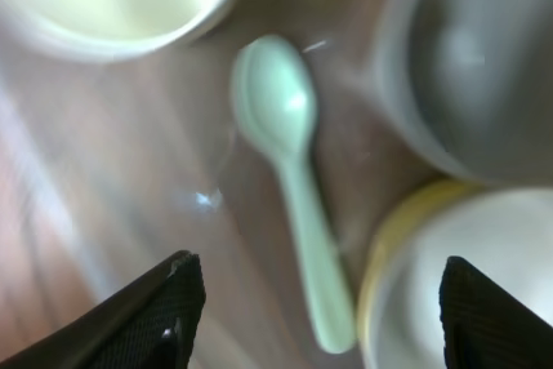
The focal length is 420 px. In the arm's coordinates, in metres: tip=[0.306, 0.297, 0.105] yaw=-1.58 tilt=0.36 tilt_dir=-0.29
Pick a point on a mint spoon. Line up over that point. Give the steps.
Mint spoon: pixel (275, 102)
Spot straight below the gripper: (293, 188)
Error right in the picture ≈ -0.008 m
Error up in the picture ≈ 0.041 m
Picture right, in the arm's axes = (cos(yaw), sin(yaw)) = (cos(-1.58), sin(-1.58)) = (-0.009, -1.000)
Picture up, in the arm's axes = (-sin(yaw), cos(yaw)) = (1.000, -0.009)
Move = error right × picture right + error up × picture up = -0.008 × (-0.009, -1.000) + 0.041 × (1.000, -0.009) = (0.041, 0.008) m
New position = tip + move = (0.306, 0.297) + (0.041, 0.008) = (0.347, 0.305) m
Length of the move = √(0.041² + 0.008²) = 0.042 m
Lined up to begin with (within 0.02 m)? 0.042 ≥ 0.02, so no
